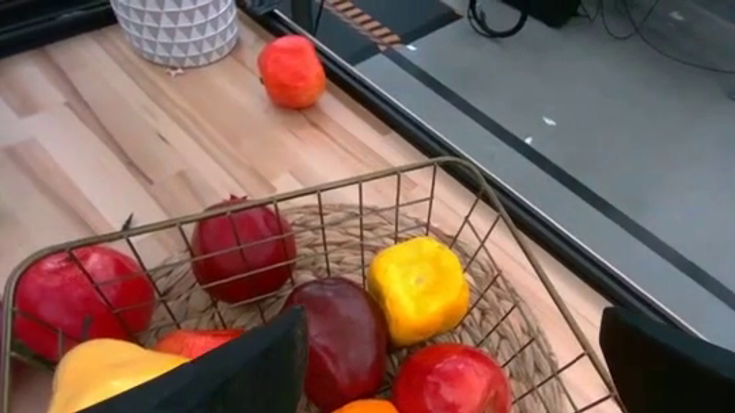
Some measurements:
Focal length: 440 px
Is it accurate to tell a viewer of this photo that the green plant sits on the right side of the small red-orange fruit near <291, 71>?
no
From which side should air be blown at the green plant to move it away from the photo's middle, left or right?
right
